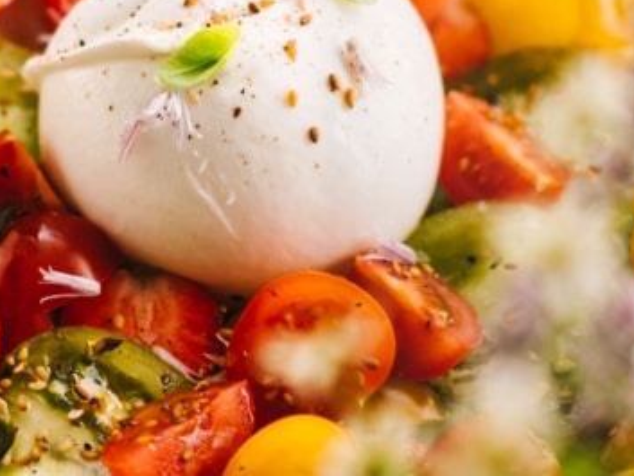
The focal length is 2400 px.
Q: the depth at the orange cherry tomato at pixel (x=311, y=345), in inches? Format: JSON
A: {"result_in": 18.3}
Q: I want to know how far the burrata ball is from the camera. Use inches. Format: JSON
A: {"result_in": 18.7}
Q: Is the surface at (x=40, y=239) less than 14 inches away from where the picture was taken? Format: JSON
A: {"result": false}
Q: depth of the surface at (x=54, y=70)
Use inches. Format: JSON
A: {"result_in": 19.7}
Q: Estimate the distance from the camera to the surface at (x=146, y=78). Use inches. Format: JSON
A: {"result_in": 18.9}
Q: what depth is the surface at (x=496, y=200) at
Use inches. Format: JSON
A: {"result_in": 19.8}
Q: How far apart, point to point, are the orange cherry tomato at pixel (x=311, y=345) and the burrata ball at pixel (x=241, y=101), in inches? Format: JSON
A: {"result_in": 2.0}
